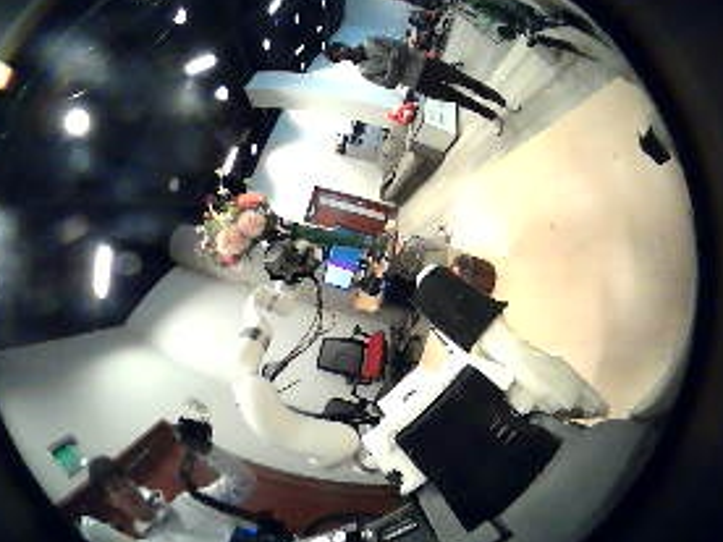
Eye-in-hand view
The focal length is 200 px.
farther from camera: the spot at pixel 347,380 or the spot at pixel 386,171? the spot at pixel 386,171
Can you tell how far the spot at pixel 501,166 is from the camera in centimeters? 53 centimetres
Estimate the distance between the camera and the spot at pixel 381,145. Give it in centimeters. 388 centimetres
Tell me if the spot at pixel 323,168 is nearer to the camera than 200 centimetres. no
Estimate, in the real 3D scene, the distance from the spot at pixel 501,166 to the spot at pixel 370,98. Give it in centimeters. 341 centimetres
